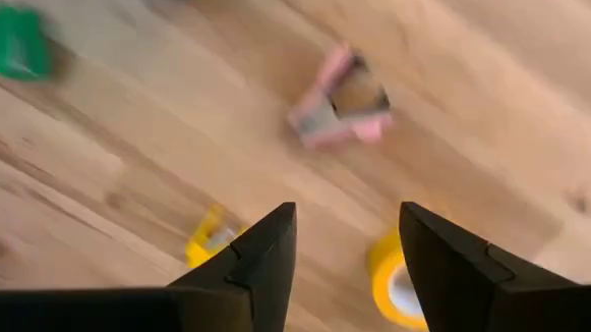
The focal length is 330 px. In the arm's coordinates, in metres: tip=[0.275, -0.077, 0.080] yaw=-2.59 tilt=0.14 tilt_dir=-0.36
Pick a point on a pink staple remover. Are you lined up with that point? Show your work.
Pink staple remover: pixel (323, 120)
Where the gripper would land: (352, 150)
Offset right in the image ≈ -0.018 m
Offset up in the image ≈ 0.018 m
Image right, in the arm's axes = (cos(yaw), sin(yaw)) = (cos(-2.59), sin(-2.59)) = (-0.852, -0.524)
Image up, in the arm's axes = (-sin(yaw), cos(yaw)) = (0.524, -0.852)
Move = offset right × image right + offset up × image up = -0.018 × (-0.852, -0.524) + 0.018 × (0.524, -0.852) = (0.025, -0.006) m
New position = tip + move = (0.275, -0.077) + (0.025, -0.006) = (0.300, -0.083) m
Length of the move = √(0.025² + (-0.006)²) = 0.026 m
Lined up (within 0.02 m)? 0.026 ≥ 0.02, so no
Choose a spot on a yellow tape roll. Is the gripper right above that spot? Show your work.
Yellow tape roll: pixel (396, 279)
Where the gripper would land: (352, 150)
Offset right in the image ≈ 0.031 m
Offset up in the image ≈ -0.086 m
Image right, in the arm's axes = (cos(yaw), sin(yaw)) = (cos(-2.59), sin(-2.59)) = (-0.852, -0.524)
Image up, in the arm's axes = (-sin(yaw), cos(yaw)) = (0.524, -0.852)
Move = offset right × image right + offset up × image up = 0.031 × (-0.852, -0.524) + (-0.086) × (0.524, -0.852) = (-0.071, 0.057) m
New position = tip + move = (0.275, -0.077) + (-0.071, 0.057) = (0.204, -0.020) m
Length of the move = √((-0.071)² + 0.057²) = 0.091 m
Lined up (within 0.02 m)? 0.091 ≥ 0.02, so no
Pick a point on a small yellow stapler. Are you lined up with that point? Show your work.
Small yellow stapler: pixel (210, 241)
Where the gripper would land: (352, 150)
Offset right in the image ≈ -0.093 m
Offset up in the image ≈ -0.062 m
Image right, in the arm's axes = (cos(yaw), sin(yaw)) = (cos(-2.59), sin(-2.59)) = (-0.852, -0.524)
Image up, in the arm's axes = (-sin(yaw), cos(yaw)) = (0.524, -0.852)
Move = offset right × image right + offset up × image up = -0.093 × (-0.852, -0.524) + (-0.062) × (0.524, -0.852) = (0.047, 0.102) m
New position = tip + move = (0.275, -0.077) + (0.047, 0.102) = (0.322, 0.025) m
Length of the move = √(0.047² + 0.102²) = 0.112 m
Lined up (within 0.02 m)? 0.112 ≥ 0.02, so no
